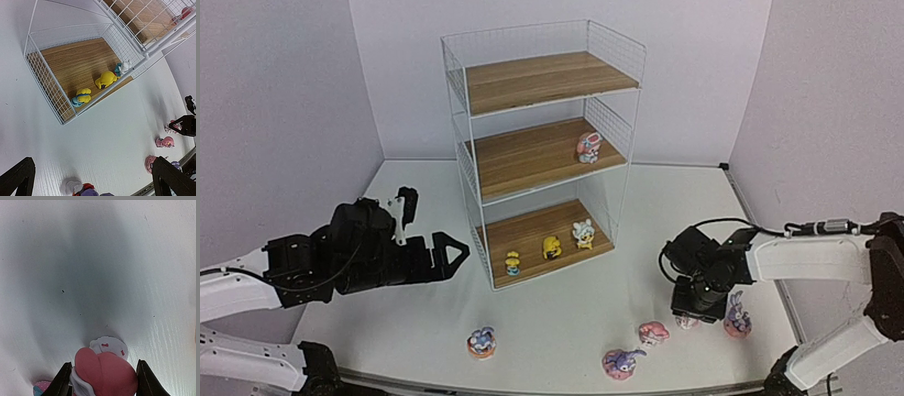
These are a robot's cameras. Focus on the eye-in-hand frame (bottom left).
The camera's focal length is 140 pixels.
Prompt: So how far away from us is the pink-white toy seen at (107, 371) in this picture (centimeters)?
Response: Estimated at 7.5 cm.

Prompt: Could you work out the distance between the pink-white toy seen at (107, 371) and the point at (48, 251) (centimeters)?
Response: About 10.0 cm apart.

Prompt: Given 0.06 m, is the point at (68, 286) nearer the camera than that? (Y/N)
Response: N

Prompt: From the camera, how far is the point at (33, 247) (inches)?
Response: 4.3 in.

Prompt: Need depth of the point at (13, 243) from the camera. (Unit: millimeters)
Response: It's about 109 mm away.

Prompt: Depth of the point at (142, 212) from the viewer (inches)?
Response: Somewhere near 3.9 in.

